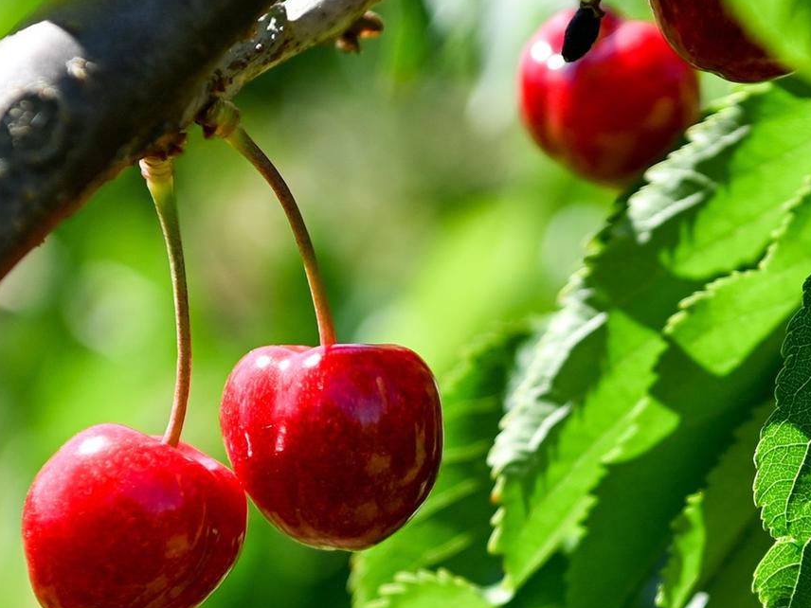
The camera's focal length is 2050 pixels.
Which sits further from the lens, the ripe cherry on stem located at (134, 505) or the spot at (780, 122)?
a) the ripe cherry on stem located at (134, 505)
b) the spot at (780, 122)
b)
Estimate the distance from the camera to the sunlit leaf located at (653, 281).
a) 913 mm
b) 469 mm
c) 241 mm
c)
Does the pair of red cherries located at (191, 505) lie beyond 400 mm of the camera?
a) Yes
b) No
b)
